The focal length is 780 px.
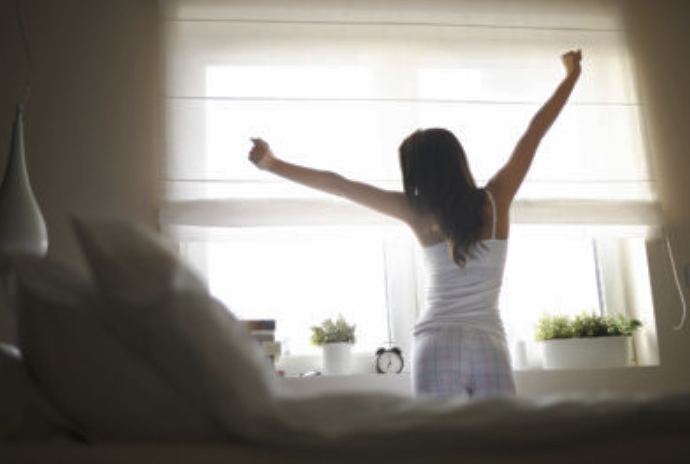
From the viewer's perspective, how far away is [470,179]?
2.11 metres

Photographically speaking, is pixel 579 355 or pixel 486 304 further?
pixel 579 355

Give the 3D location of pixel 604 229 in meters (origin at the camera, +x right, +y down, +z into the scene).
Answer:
(0.96, -0.01, 2.90)

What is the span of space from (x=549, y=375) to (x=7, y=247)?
5.98 ft

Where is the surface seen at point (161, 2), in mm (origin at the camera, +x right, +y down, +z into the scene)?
(-667, -835, 2848)

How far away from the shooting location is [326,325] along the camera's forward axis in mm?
2811

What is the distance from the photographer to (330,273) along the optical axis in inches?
117

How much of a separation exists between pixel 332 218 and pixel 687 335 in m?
1.39

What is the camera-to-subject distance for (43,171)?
270 cm

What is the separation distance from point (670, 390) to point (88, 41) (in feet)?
8.01

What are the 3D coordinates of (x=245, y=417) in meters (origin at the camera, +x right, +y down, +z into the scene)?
(-0.09, 0.17, 0.73)

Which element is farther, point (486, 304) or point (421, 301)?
point (421, 301)

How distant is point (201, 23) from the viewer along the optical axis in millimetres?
2879

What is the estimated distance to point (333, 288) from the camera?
295 cm

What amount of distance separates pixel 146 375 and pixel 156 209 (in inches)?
77.3

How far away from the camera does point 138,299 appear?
765 millimetres

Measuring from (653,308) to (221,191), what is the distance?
1.63 metres

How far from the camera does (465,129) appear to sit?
9.52 ft

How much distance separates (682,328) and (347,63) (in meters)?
1.58

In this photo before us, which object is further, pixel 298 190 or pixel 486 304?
pixel 298 190

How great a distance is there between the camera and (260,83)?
2.88 metres
